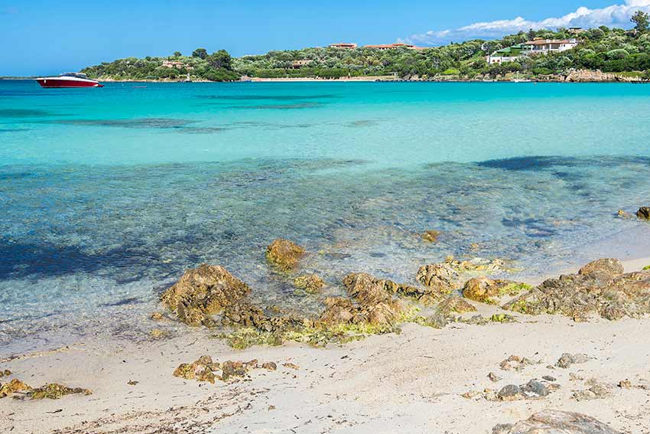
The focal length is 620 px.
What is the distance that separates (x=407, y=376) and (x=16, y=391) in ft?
14.0

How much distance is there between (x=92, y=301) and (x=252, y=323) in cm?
289

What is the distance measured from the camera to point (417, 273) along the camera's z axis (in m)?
10.6

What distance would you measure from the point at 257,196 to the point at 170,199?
2383 mm

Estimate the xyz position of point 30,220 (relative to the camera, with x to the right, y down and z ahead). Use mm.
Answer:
(-6980, 93, 15441)

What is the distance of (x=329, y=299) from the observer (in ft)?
30.4

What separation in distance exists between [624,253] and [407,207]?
18.9 feet

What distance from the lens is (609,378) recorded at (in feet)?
20.9

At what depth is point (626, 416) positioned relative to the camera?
5482 mm

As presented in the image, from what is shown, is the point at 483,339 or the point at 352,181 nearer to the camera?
the point at 483,339

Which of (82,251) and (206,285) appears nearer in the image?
(206,285)

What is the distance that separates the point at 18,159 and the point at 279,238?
1824 centimetres

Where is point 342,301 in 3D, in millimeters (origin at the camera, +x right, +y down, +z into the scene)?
(259, 1241, 9124)

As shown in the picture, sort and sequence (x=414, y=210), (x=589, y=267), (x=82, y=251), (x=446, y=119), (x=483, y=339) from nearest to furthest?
(x=483, y=339)
(x=589, y=267)
(x=82, y=251)
(x=414, y=210)
(x=446, y=119)

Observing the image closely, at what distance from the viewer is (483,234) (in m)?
13.1

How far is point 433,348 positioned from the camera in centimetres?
763

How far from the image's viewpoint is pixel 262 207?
53.6ft

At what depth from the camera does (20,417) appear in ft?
21.3

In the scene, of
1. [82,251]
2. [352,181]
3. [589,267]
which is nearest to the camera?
[589,267]

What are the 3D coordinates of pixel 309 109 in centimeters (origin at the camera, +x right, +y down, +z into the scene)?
(-134, -963, 5612)

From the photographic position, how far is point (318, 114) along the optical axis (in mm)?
49272

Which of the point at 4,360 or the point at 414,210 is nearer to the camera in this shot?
the point at 4,360

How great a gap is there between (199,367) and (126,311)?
2.77m
